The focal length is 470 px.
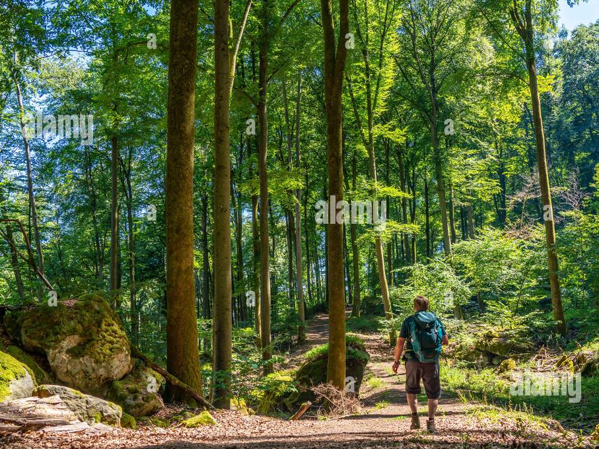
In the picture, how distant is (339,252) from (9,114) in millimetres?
20906

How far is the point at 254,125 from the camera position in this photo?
1566 cm

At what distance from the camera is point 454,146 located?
80.3ft

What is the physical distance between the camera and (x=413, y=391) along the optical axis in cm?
678

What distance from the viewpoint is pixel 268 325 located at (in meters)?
15.4

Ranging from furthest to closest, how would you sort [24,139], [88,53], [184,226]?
1. [24,139]
2. [88,53]
3. [184,226]

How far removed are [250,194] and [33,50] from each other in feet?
23.8

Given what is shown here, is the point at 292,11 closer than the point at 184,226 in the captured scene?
No

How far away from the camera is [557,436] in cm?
549

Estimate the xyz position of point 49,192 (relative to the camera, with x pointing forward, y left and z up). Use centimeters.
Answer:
(3450, 1714, 214)

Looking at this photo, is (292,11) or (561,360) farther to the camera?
(292,11)

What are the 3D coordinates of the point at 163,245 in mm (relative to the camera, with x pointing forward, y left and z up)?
(29472, 8180, -1315)

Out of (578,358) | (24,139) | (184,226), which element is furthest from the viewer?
(24,139)

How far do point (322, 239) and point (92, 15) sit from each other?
84.2ft

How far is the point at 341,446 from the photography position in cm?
541

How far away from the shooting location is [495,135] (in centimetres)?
3092

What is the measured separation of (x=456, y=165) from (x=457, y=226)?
2463cm

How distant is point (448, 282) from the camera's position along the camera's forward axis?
18.0 metres

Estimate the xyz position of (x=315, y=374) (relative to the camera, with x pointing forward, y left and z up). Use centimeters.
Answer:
(1251, -45, -407)

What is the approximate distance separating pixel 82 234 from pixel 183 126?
2769 centimetres

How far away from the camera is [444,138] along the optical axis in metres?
24.9

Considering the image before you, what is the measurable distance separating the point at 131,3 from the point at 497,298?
1691cm
